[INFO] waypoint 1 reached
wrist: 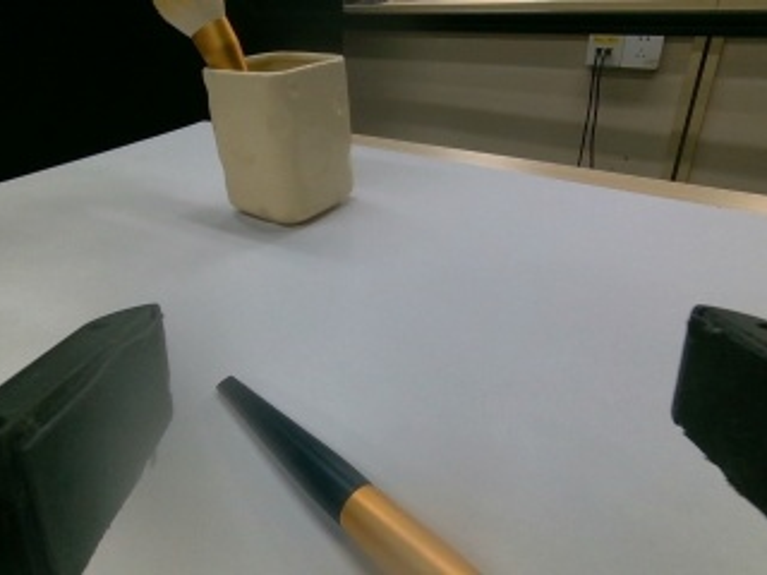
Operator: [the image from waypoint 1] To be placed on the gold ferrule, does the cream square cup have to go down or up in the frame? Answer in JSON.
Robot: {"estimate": "down"}
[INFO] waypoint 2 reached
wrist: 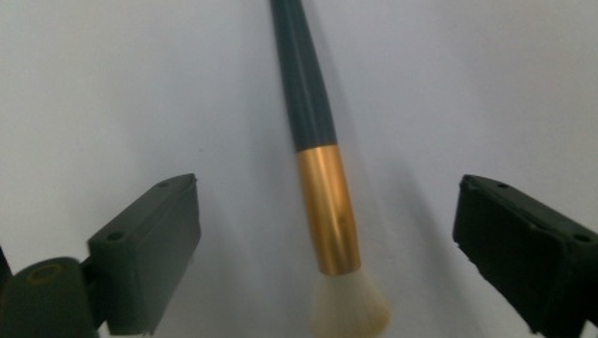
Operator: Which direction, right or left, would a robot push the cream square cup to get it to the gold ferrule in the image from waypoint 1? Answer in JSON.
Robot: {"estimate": "right"}
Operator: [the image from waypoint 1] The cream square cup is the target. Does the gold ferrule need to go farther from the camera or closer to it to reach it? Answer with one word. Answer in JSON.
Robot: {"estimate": "farther"}
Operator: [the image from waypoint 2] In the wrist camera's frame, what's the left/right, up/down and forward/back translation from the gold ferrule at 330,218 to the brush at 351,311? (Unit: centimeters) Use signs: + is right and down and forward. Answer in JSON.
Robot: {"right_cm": 0.7, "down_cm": 3.2, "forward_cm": -0.5}
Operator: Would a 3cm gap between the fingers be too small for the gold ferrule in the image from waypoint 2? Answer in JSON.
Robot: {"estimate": false}
